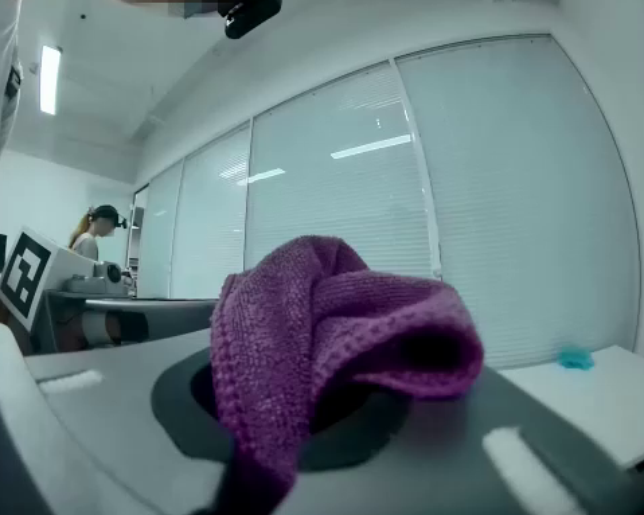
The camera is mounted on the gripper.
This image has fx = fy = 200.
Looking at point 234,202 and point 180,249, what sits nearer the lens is point 234,202.
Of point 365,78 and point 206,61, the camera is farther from point 206,61.
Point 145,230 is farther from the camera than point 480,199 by 1.59 metres.
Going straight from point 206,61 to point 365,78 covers 2.11 metres.
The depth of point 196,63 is 1.48 metres.
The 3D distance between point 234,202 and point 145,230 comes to 2.16 metres.
